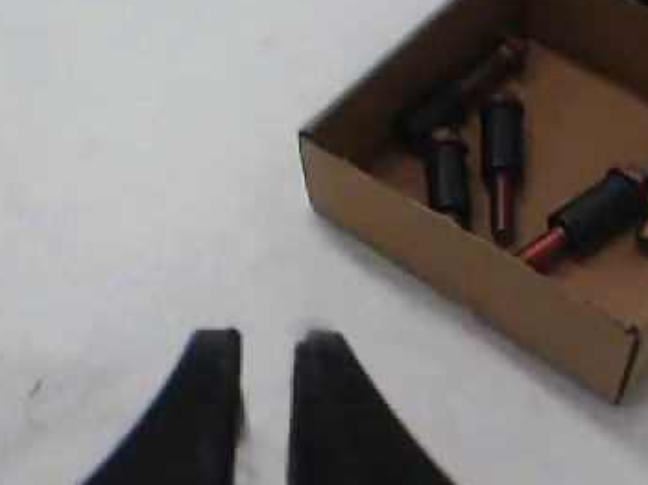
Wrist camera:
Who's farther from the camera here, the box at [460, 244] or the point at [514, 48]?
The point at [514, 48].

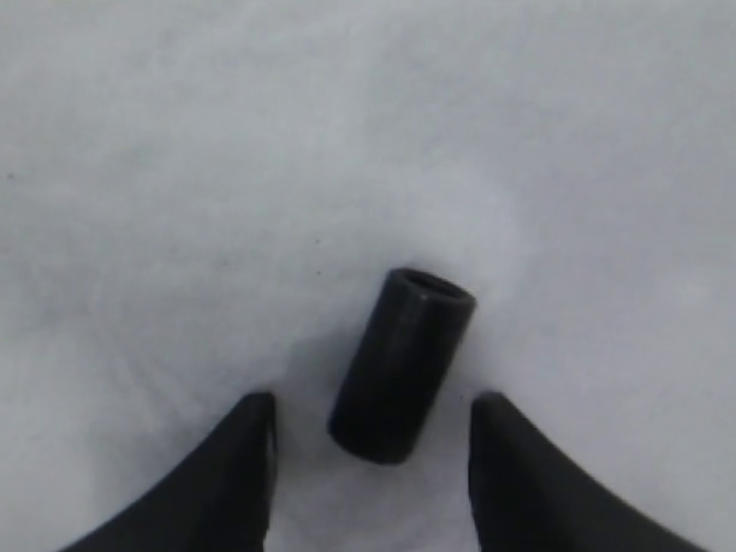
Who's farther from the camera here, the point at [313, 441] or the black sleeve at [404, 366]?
The point at [313, 441].

